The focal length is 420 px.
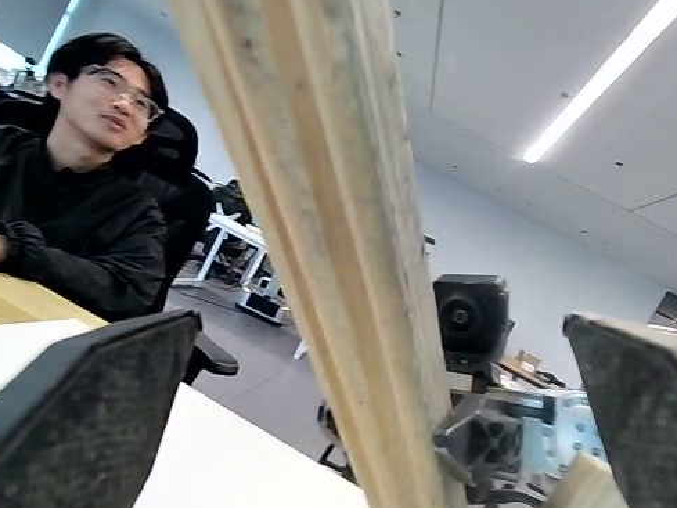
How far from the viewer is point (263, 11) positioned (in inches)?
3.67

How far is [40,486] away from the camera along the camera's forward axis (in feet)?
0.173

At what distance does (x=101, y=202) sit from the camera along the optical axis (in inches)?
35.55

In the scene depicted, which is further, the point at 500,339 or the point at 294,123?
the point at 500,339

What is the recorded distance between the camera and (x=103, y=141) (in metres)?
0.892

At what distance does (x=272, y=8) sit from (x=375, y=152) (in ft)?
0.121

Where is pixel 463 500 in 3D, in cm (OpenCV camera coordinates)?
(5.0, 9.9, 16.0)

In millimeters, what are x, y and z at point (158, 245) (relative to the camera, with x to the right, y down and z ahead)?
(-380, -15, 928)

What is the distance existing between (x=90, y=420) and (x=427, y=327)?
3.65 inches

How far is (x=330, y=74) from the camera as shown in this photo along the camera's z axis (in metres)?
0.098

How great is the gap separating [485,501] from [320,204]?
176 mm

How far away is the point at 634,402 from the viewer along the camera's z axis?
0.065 m

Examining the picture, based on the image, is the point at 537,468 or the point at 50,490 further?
the point at 537,468

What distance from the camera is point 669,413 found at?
0.190 feet

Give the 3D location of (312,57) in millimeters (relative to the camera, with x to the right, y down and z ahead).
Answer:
(-6, -43, 97)

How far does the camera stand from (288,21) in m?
0.094

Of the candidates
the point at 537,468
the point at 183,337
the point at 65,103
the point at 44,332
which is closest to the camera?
the point at 183,337

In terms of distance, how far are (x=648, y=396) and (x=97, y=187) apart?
1012 mm

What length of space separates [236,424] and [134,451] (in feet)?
1.661

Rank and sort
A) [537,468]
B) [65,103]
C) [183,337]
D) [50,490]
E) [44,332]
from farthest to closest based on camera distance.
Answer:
[65,103], [44,332], [537,468], [183,337], [50,490]

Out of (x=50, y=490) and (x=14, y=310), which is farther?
(x=14, y=310)

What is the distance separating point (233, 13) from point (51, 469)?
0.088m

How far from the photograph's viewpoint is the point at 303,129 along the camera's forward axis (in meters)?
0.102
